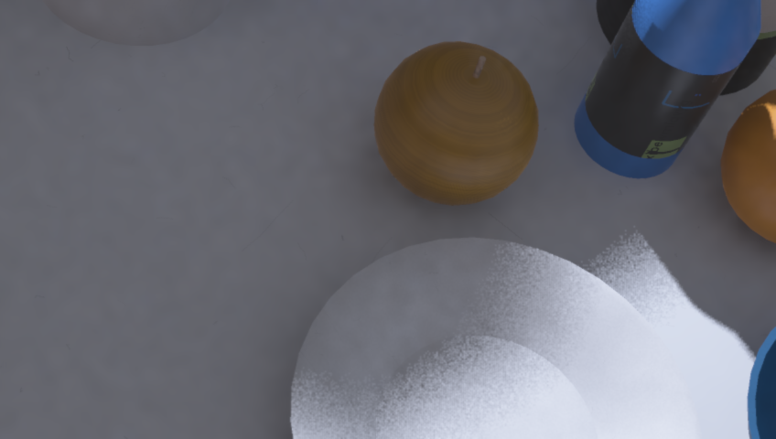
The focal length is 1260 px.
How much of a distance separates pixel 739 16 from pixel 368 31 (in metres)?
0.167

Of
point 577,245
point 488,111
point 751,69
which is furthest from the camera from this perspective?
point 751,69

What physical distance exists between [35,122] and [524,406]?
22.1 cm

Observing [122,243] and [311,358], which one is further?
[122,243]

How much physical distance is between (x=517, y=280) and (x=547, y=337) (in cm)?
2.5

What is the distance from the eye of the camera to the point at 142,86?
1.705ft

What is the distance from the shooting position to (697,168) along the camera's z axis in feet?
1.829

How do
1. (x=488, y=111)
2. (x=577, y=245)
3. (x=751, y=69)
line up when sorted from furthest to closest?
(x=751, y=69)
(x=577, y=245)
(x=488, y=111)

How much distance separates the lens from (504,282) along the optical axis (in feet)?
1.595

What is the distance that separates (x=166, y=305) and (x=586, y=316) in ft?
0.523

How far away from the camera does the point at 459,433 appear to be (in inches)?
18.06

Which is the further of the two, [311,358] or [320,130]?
[320,130]

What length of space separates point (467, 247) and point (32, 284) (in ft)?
0.533

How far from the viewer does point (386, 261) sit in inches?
18.58

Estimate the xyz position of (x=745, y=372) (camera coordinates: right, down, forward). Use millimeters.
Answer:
(143, 61, 504)

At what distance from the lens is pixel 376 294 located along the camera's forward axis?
0.468 m

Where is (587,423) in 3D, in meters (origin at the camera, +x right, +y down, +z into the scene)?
(0.074, 0.076, 0.472)

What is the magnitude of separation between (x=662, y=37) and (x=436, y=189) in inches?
4.10

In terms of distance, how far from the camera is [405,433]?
1.491 ft

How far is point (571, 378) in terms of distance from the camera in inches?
18.92

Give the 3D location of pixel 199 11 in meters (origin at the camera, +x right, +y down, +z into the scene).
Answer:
(-0.079, -0.087, 0.529)

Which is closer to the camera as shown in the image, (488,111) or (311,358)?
(311,358)

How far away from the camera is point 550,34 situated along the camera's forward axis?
584 mm
